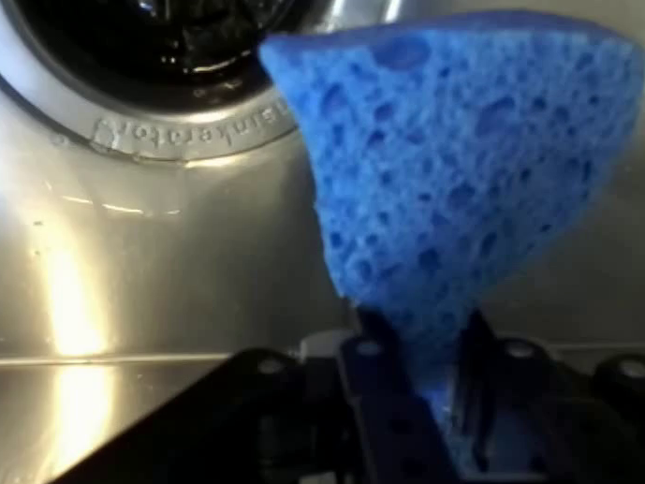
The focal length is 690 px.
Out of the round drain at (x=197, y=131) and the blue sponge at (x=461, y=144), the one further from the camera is the round drain.
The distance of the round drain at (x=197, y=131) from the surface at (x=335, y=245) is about 82 mm.
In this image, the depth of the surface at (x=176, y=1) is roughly 209 mm.
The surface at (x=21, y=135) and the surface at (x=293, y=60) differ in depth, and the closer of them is the surface at (x=293, y=60).
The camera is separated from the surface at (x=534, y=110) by 123 mm.
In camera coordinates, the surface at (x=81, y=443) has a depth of 221 mm.
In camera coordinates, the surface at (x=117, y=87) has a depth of 201 mm.
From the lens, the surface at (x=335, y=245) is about 142 mm away.
